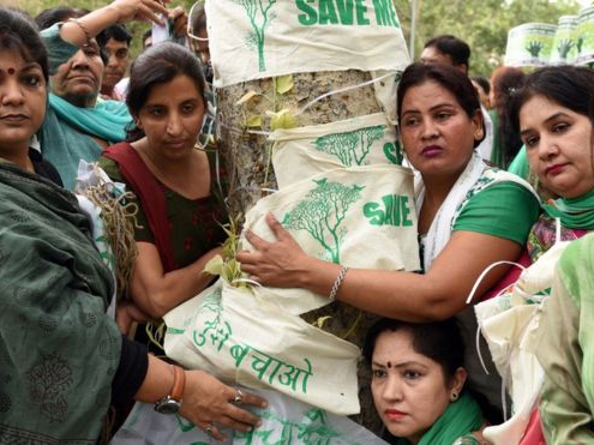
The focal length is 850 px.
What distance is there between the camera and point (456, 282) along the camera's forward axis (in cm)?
259

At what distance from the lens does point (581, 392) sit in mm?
1987

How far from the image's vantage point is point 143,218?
2.88m

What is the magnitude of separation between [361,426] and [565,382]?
35.5 inches

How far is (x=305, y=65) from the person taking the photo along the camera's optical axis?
2.73m

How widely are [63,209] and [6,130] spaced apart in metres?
0.27

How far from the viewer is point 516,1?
2335 cm

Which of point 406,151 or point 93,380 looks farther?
point 406,151

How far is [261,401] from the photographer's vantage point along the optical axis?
2.65 m

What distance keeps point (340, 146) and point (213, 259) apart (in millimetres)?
559

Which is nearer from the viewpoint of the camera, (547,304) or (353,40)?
(547,304)

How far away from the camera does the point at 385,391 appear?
2.70 meters

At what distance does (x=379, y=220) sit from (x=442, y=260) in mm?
236

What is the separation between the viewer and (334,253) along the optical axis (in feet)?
8.82

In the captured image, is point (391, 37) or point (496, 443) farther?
point (391, 37)

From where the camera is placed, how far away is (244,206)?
288cm

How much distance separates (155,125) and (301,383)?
1.01 meters

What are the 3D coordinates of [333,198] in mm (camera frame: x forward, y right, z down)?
(2695, 114, -76)

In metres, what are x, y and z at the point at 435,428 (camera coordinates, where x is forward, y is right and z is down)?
(2.67, 0.43, 0.65)

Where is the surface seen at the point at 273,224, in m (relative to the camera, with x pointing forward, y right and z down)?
(2.70, -0.08, 0.01)

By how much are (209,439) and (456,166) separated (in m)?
1.20
